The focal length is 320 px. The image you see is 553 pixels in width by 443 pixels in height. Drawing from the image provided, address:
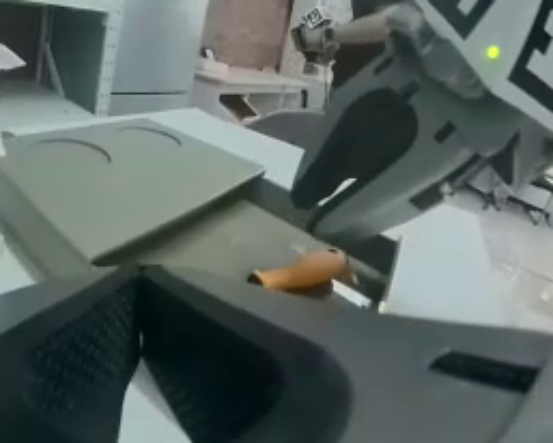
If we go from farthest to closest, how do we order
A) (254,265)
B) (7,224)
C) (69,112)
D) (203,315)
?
(69,112) > (254,265) > (7,224) > (203,315)

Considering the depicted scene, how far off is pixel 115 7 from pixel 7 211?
0.927 meters

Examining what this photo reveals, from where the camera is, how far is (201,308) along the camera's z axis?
0.308ft

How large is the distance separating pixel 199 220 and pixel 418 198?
192 millimetres

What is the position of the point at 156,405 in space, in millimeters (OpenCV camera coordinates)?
(-52, 98, 162)

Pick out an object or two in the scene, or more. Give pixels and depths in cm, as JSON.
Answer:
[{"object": "handle", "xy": [302, 269], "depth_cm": 27.0}]

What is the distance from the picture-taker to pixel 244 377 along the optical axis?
0.082 m

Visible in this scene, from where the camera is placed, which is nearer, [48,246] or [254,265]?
[48,246]

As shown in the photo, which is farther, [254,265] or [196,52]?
[196,52]

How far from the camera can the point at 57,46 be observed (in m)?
1.018

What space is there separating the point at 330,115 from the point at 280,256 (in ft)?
0.447

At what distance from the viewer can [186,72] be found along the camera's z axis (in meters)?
1.312

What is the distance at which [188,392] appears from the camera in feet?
0.335

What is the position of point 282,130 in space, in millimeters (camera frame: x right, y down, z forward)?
(25, -237, 881)

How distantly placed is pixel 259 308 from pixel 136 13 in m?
1.218

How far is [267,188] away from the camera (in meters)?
0.363

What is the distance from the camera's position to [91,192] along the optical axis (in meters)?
0.209

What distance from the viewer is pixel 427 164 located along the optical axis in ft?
0.576
